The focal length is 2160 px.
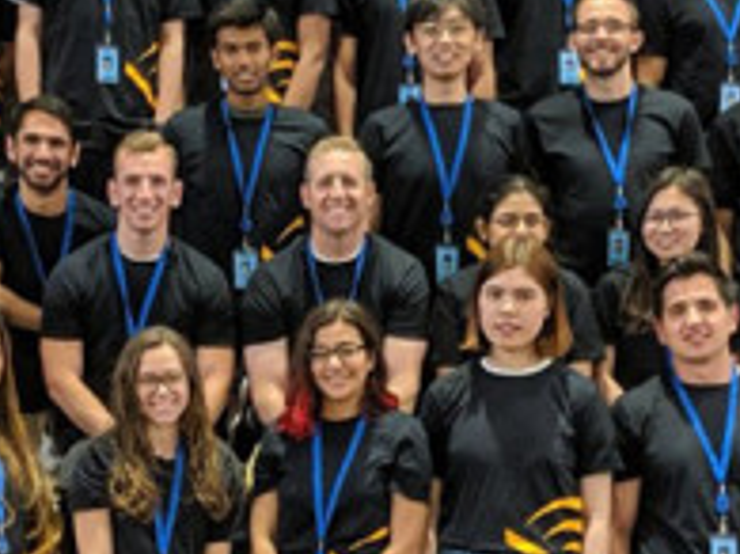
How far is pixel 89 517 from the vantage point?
4317 mm

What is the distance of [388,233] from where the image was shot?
17.8 feet

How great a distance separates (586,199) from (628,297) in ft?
1.37

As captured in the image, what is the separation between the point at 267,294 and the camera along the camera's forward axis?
487 centimetres

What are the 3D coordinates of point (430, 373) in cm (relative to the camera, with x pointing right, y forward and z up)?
(15, 527, -23)

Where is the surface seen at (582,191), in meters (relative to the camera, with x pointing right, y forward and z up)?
(0.52, 5.43, 0.21)

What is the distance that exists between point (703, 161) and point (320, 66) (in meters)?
1.14

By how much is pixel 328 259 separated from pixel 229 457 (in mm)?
605

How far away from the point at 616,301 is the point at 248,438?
939mm

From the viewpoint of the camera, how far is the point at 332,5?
6009 millimetres

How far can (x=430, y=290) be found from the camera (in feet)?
17.4

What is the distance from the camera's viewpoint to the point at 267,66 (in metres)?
5.37

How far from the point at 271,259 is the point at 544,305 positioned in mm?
856

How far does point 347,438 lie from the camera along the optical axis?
4.43m

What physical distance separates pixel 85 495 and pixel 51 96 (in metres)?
1.35

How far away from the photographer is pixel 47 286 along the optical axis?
16.2 feet

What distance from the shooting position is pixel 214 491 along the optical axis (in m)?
4.36

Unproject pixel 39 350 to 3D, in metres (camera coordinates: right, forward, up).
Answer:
(-0.81, 5.28, -0.18)
